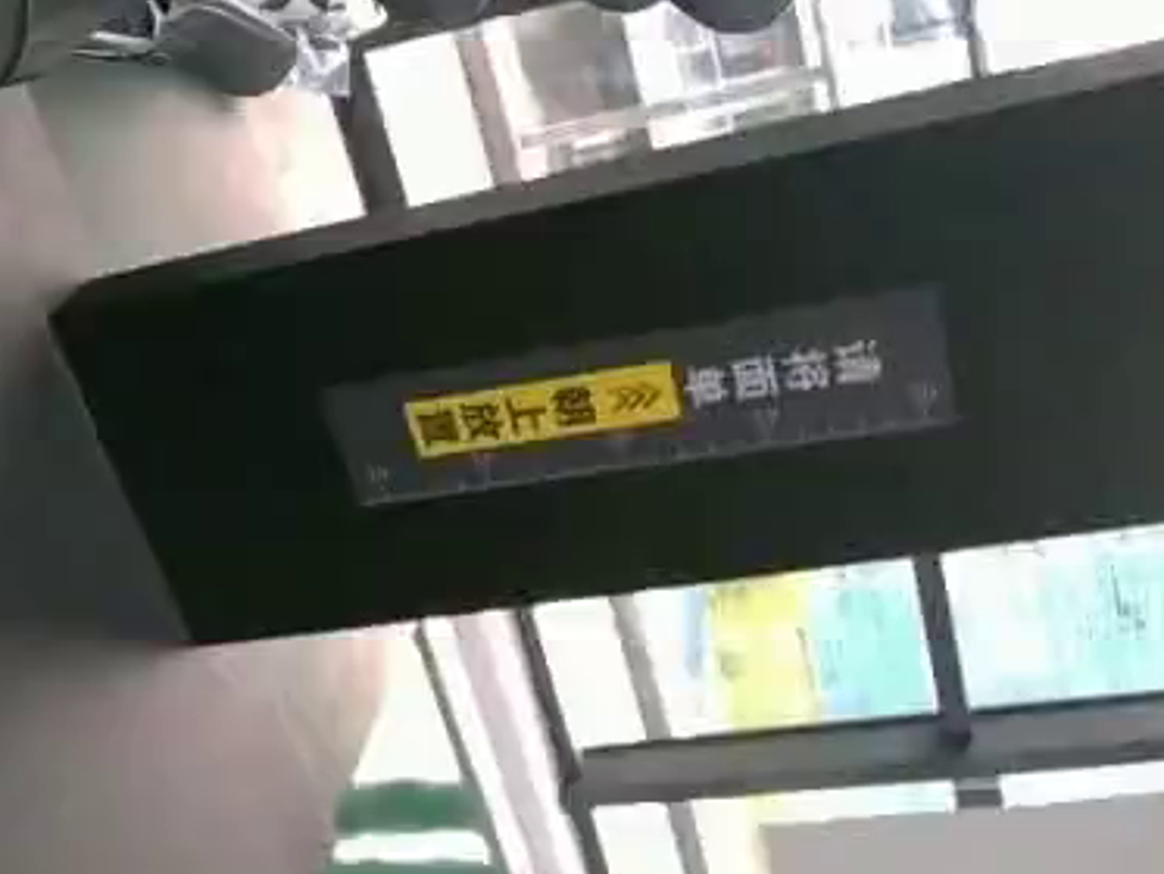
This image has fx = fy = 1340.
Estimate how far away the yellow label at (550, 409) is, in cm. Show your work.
Actual span ≈ 9.6 cm
Opposite edges: (410, 431), (678, 389)
Span in pixels = √((678 − 410)² + (431 − 389)²) = 271 px
Depth = focal length × actual span / span in pixels = 1340 × 9.6 / 271 = 47.5 cm
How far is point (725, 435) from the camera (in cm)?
45.1
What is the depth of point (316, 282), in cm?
46.6
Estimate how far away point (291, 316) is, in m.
0.474
